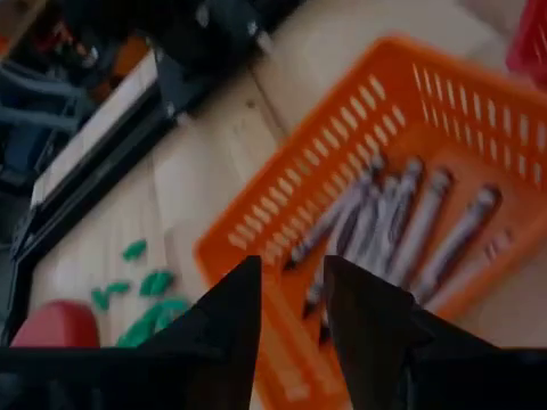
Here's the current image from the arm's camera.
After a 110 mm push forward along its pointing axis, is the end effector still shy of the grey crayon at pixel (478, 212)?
No.
